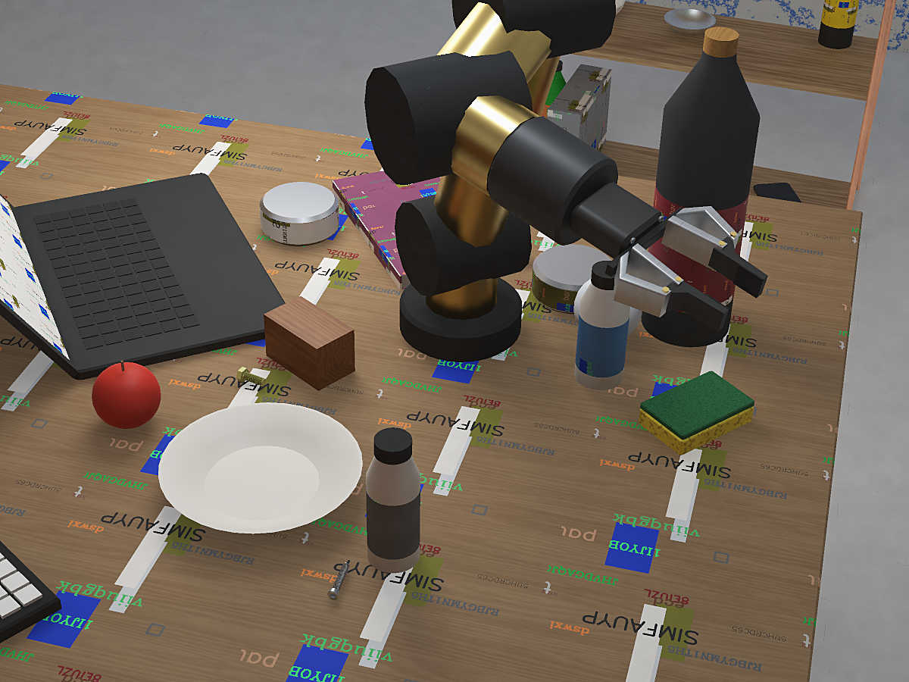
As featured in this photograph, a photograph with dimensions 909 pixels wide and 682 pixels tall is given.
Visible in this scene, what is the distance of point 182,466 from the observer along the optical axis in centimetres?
134.1

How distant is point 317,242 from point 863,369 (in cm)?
120.5

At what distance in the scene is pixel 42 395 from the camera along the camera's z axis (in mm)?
1442

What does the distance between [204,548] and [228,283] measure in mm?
378

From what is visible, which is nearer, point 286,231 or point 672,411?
point 672,411

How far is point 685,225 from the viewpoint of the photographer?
1122 millimetres

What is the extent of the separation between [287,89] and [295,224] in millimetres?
1746

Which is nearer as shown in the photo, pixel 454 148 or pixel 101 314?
pixel 454 148

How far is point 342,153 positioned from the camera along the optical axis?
1.83 meters

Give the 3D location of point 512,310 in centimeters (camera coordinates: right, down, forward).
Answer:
(5.6, -3.0, 151.0)

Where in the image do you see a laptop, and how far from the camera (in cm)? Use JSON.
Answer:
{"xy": [131, 276], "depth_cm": 158.6}

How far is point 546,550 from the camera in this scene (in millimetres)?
1285

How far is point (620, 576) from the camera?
126.2cm

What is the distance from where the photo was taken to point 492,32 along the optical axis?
1191mm

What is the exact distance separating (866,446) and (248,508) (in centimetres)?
133.1

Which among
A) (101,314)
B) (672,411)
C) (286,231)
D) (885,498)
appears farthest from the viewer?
(885,498)

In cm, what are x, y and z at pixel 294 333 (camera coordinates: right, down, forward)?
(-14.9, -0.7, 144.8)

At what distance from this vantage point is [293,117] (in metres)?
3.22

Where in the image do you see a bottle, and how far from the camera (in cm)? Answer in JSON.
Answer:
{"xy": [393, 503], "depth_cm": 121.7}
